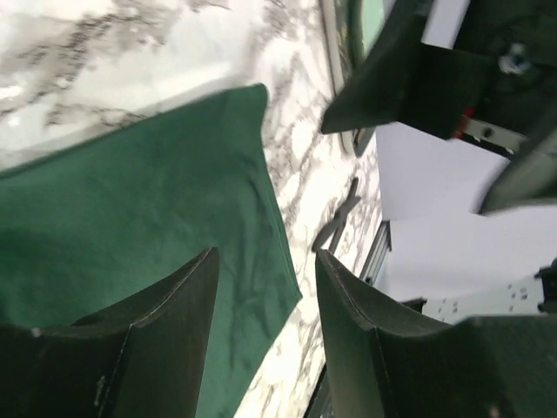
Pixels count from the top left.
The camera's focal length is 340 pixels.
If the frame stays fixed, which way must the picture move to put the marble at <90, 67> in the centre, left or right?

Right

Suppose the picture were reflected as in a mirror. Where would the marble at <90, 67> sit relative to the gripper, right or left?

Right

